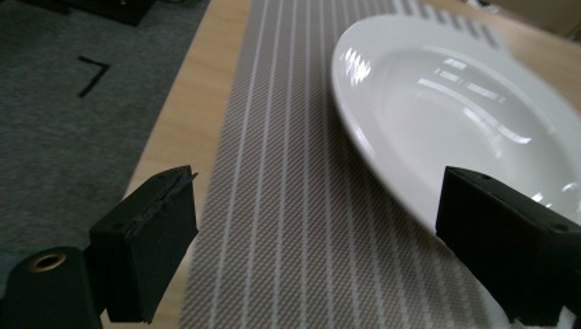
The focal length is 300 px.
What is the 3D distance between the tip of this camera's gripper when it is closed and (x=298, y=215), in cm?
4.5

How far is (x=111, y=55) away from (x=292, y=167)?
42.75 inches

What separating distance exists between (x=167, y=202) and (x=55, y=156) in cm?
90.5

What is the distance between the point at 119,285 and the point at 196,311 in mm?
66

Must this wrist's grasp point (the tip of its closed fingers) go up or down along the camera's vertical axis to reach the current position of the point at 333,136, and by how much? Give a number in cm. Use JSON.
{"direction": "up", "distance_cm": 2.6}

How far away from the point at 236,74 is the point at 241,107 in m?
0.029

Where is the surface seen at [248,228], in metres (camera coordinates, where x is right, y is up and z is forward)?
(-0.020, -0.030, 0.142)

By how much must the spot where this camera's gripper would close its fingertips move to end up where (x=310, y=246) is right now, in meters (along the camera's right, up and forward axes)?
(0.000, -0.033, 0.033)

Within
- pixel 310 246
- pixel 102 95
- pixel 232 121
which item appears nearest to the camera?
pixel 310 246

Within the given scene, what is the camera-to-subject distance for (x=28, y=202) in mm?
692

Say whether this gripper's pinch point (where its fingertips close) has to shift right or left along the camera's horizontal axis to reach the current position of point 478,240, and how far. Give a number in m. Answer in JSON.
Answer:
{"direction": "right", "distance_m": 0.038}

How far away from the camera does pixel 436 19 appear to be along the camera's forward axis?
1.108 ft

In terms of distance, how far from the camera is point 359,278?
5.69 inches

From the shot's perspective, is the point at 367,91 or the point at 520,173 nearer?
the point at 367,91

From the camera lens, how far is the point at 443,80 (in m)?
0.240

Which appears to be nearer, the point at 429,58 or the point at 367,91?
the point at 367,91

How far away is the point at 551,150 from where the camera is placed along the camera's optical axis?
215 mm

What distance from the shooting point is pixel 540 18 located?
1.701m

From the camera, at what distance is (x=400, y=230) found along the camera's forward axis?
16.6 centimetres

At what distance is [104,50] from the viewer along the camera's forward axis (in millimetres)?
999

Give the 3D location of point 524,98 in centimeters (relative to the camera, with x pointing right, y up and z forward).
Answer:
(18.5, 5.3, 23.4)

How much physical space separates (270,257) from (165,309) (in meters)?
0.048

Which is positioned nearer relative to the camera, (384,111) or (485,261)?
(485,261)

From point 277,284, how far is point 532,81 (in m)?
0.260

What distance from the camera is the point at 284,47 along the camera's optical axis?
0.743 feet

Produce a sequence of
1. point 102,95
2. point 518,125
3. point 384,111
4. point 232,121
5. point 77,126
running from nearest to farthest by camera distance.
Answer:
point 232,121
point 384,111
point 518,125
point 77,126
point 102,95

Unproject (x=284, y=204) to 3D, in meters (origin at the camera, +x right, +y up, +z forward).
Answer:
(-0.003, -0.021, 0.154)
